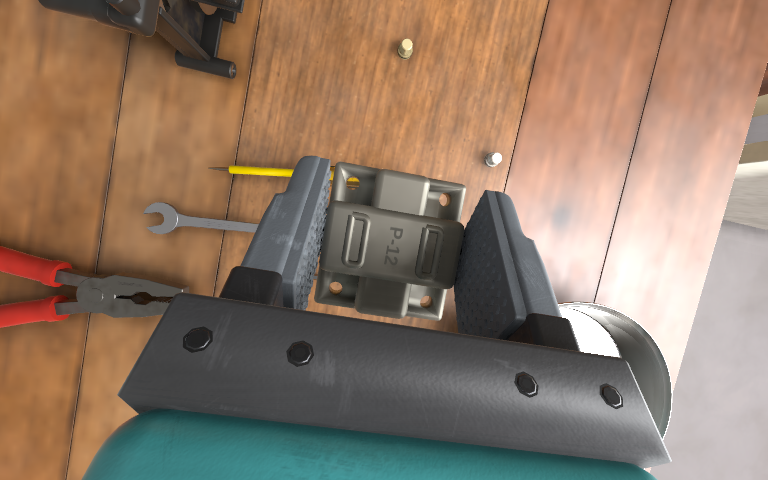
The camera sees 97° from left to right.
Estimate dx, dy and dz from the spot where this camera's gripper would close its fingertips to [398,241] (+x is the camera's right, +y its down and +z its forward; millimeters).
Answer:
(0, 11, -4)

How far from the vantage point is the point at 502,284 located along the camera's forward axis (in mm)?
94

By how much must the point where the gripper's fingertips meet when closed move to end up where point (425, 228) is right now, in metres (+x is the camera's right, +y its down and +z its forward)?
(0.010, 0.006, -0.005)

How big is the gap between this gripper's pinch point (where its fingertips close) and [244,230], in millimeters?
153

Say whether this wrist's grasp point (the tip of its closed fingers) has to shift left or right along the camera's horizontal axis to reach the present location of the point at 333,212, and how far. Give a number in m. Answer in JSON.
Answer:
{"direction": "left", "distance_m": 0.024}

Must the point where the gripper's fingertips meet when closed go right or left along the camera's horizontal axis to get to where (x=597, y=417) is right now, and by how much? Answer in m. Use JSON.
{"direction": "right", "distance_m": 0.034}

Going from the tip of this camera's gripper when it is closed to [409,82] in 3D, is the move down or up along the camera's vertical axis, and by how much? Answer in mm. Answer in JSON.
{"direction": "up", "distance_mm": 104}

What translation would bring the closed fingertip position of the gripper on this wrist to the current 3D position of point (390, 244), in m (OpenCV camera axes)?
(-0.003, 0.012, -0.004)

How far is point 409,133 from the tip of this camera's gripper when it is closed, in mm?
136

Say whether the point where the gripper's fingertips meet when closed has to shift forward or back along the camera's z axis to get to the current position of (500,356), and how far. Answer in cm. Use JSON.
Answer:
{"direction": "back", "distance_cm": 6.3}

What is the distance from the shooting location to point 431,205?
5.37 inches

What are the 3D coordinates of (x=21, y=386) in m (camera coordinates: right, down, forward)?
(-0.260, 0.105, 0.243)

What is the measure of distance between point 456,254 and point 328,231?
4.9 centimetres

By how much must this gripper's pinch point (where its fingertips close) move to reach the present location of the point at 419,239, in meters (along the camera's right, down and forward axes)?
(0.008, 0.010, -0.004)

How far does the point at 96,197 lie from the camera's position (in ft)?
0.772

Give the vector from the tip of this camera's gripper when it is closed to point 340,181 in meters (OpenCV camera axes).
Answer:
(-0.022, -0.013, 0.002)

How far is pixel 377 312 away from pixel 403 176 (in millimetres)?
53

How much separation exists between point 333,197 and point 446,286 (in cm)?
5.6

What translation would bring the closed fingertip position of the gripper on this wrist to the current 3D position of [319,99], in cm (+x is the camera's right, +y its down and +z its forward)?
(-5.1, -9.0, 11.0)

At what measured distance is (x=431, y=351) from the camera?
0.066 metres
